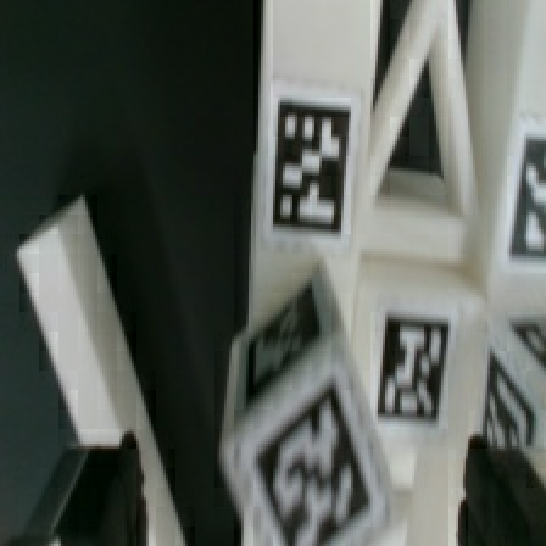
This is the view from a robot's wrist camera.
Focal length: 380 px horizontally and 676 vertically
> camera to the slanted white bar located at (86, 318) distance pls
In m, please. Answer in a sentence.
The camera is separated from the slanted white bar located at (86, 318) by 0.183 m.
> What's the range from the camera to the surface at (349, 103) in m? Answer in a sentence.
In camera coordinates, the surface at (349, 103) has a depth of 0.103 m.
> Determine the distance from the surface at (242, 318) to the slanted white bar located at (86, 318). In m, please. Answer in a sentence.
The distance of the surface at (242, 318) from the slanted white bar located at (86, 318) is about 0.079 m.
